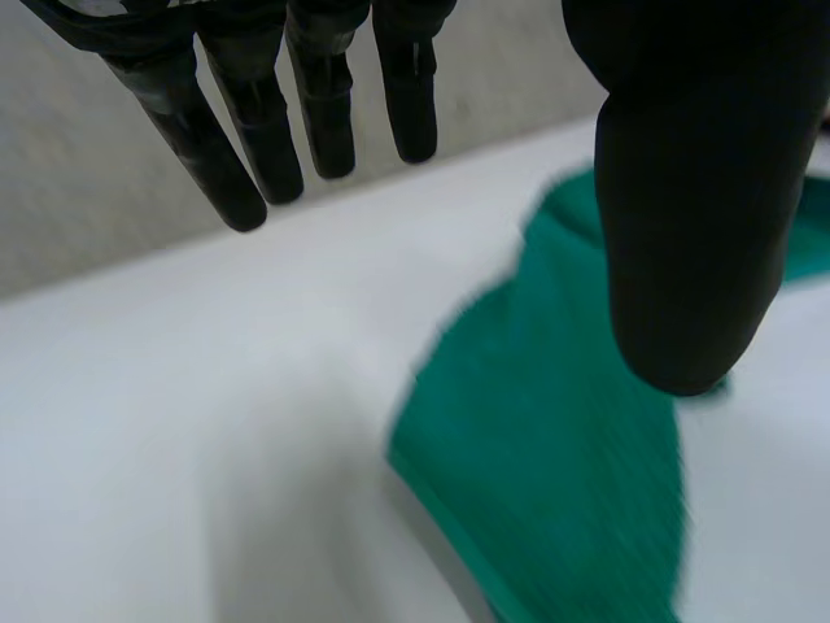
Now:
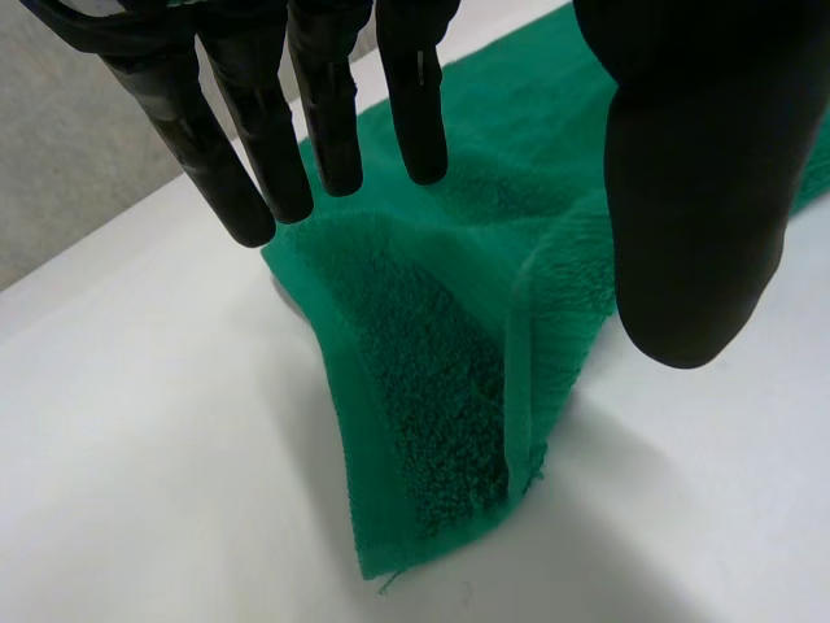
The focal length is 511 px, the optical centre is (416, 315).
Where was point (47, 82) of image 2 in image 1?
[32, 148]
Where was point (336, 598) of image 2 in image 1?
out of view
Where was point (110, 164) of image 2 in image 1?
[68, 225]
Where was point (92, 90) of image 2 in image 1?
[72, 162]
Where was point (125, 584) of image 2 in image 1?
out of view
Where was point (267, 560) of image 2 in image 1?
out of view
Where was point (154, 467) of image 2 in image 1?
out of view
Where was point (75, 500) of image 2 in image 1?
out of view
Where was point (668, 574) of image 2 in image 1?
out of view
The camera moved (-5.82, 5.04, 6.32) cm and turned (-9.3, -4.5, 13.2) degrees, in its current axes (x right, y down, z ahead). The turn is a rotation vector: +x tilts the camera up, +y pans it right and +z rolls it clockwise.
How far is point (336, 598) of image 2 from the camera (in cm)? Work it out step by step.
Match in image 1: out of view, so can't triangulate
Depth ~ 16.0 cm
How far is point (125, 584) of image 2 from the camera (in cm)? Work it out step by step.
Match in image 1: out of view, so can't triangulate
Depth ~ 19.8 cm
